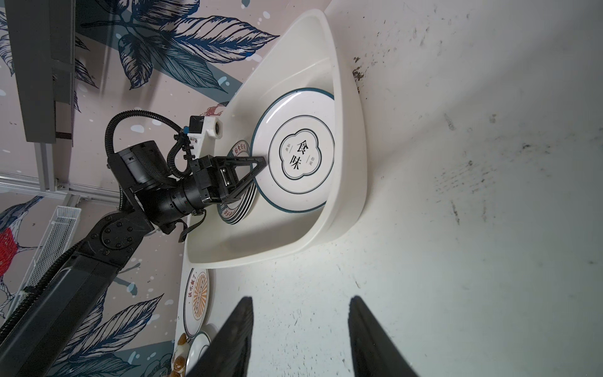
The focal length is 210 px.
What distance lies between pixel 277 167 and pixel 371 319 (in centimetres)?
29.6

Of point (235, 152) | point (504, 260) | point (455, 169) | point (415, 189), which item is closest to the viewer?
point (504, 260)

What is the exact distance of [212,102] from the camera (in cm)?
58.1

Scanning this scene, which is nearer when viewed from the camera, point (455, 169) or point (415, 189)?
point (455, 169)

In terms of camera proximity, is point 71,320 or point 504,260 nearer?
point 504,260

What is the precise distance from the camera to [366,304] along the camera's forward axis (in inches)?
9.32

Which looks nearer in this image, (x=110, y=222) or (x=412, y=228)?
(x=412, y=228)

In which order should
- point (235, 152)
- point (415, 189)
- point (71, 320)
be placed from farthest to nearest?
point (235, 152), point (71, 320), point (415, 189)

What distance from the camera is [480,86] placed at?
20.0 cm

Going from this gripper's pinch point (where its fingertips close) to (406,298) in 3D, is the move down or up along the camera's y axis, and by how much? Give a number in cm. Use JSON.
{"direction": "down", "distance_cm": 5.3}

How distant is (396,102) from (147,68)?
550 mm

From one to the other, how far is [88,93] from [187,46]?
0.912ft

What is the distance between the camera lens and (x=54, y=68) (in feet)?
1.020

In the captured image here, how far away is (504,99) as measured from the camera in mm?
184

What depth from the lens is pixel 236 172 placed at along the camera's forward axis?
0.367m

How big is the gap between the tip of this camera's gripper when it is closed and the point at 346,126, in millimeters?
161

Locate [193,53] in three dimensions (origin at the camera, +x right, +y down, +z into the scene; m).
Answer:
(-0.243, -0.281, 0.480)

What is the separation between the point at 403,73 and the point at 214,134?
0.296 meters

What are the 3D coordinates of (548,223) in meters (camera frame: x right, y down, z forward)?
(0.177, 0.026, 0.151)

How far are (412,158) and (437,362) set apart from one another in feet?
0.580

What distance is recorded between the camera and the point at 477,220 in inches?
7.10

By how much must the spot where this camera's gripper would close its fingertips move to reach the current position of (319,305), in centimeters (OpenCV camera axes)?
(2.7, 10.1, 18.9)

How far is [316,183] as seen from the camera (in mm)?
314

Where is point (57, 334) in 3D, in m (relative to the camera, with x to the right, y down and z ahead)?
(-0.292, 0.168, 0.254)

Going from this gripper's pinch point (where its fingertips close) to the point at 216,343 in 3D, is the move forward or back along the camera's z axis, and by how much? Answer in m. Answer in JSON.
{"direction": "back", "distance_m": 0.027}

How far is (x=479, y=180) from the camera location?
0.185 metres

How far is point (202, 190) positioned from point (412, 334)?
0.300 metres
